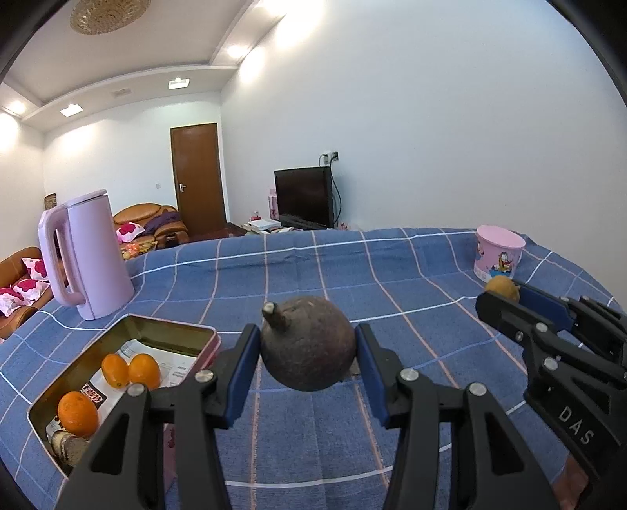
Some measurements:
Question: In the photo, is the open pink tin at (173, 328) further right or further left than the round dark brown fruit at (310, 345)?
Answer: left

Question: From the camera's point of view, does the open pink tin at (173, 328) need to move closer or farther to get to the round dark brown fruit at (310, 345)?
Answer: closer

Question: Is the round dark brown fruit at (310, 345) too wide for the jaws at an opening of 110 millimeters? Reply YES or NO.
Answer: NO

